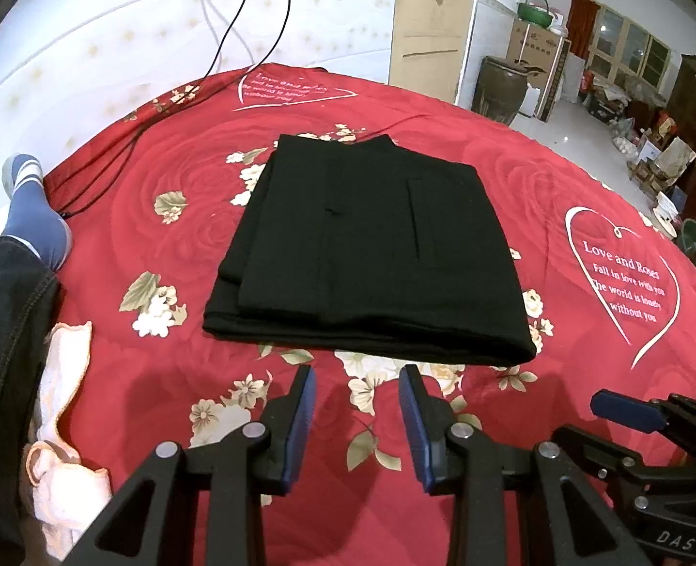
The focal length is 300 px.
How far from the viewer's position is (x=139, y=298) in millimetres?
202

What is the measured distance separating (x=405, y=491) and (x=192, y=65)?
0.628 metres

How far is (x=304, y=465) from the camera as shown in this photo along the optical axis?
144 mm

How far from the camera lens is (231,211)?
254 mm

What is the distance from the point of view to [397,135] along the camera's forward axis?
0.337 m

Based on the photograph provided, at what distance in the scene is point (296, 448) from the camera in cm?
7.6

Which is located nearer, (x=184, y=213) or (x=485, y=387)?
(x=485, y=387)

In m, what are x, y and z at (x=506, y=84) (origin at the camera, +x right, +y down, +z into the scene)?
(0.973, -1.253, 1.349)

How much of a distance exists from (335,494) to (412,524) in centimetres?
4.8

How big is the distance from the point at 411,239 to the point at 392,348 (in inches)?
3.06

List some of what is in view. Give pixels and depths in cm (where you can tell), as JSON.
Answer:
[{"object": "red rose bedspread", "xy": [408, 519], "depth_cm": 12.6}, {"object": "brown jar", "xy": [501, 88], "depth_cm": 139.3}, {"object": "blue sock", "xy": [36, 214]}]

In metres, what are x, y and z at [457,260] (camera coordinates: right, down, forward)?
(0.076, -0.016, 0.196)

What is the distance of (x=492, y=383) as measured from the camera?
0.567 feet

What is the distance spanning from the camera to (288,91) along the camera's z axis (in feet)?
1.381

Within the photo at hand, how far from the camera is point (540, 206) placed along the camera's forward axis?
27.5cm

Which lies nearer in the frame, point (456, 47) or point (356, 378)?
point (356, 378)

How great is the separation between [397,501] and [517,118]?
2.691 metres
